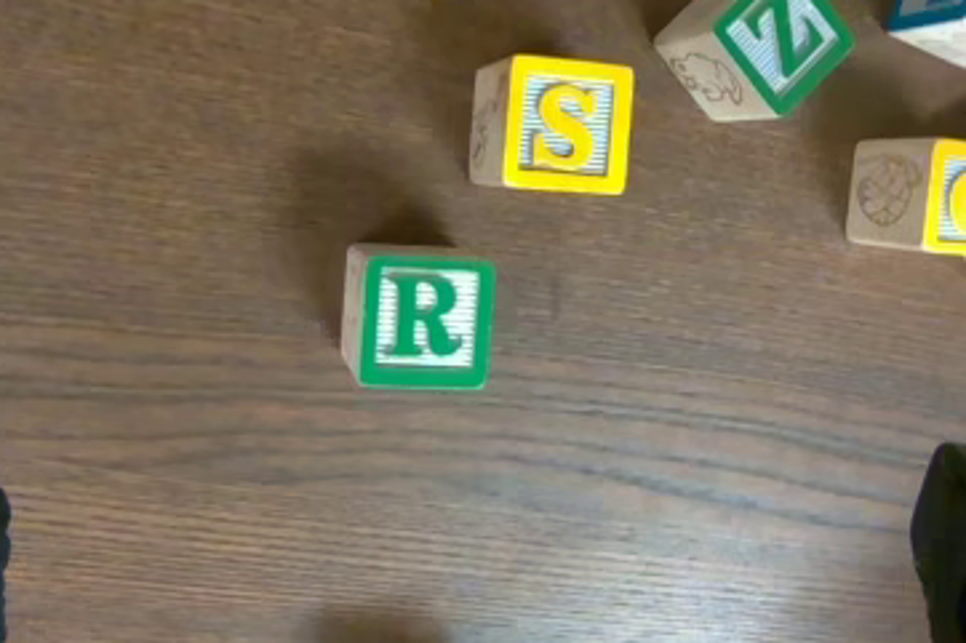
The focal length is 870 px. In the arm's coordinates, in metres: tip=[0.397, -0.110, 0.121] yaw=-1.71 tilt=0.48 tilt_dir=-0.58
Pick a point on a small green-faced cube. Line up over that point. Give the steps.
Small green-faced cube: at (417, 289)
Going straight down, the gripper lands at: (319, 328)
Offset right in the image ~ 0.019 m
Offset up in the image ~ 0.014 m
Image right, in the arm's axes = (cos(yaw), sin(yaw)) = (cos(-1.71), sin(-1.71)) = (-0.139, -0.990)
Image up, in the arm's axes = (-sin(yaw), cos(yaw)) = (0.990, -0.139)
Move = offset right * image right + offset up * image up = 0.019 * (-0.139, -0.990) + 0.014 * (0.990, -0.139) = (0.011, -0.021) m
New position = tip + move = (0.397, -0.110) + (0.011, -0.021) = (0.408, -0.131) m
Distance to move = sqrt(0.011**2 + (-0.021)**2) = 0.024 m
Lined up to begin with (within 0.02 m)? 0.024 >= 0.02, so no
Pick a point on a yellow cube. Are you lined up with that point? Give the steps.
Yellow cube: at (553, 102)
Going straight down, the gripper lands at: (319, 328)
Offset right in the image ~ 0.052 m
Offset up in the image ~ 0.057 m
Image right, in the arm's axes = (cos(yaw), sin(yaw)) = (cos(-1.71), sin(-1.71)) = (-0.139, -0.990)
Image up, in the arm's axes = (-sin(yaw), cos(yaw)) = (0.990, -0.139)
Move = offset right * image right + offset up * image up = 0.052 * (-0.139, -0.990) + 0.057 * (0.990, -0.139) = (0.049, -0.059) m
New position = tip + move = (0.397, -0.110) + (0.049, -0.059) = (0.446, -0.169) m
Distance to move = sqrt(0.049**2 + (-0.059)**2) = 0.077 m
Lined up (within 0.02 m)? 0.077 >= 0.02, so no
